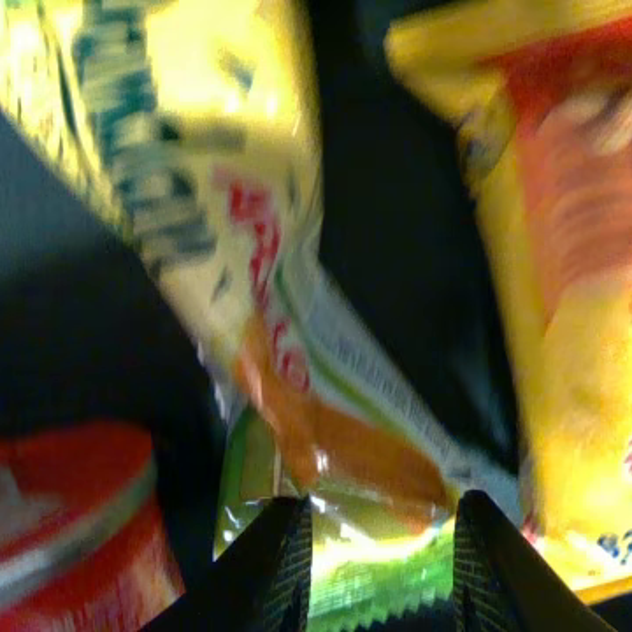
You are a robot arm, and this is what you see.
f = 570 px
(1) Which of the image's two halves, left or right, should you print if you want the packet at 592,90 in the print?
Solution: right
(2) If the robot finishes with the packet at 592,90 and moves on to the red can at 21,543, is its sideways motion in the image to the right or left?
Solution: left
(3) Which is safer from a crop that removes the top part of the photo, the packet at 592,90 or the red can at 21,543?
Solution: the red can
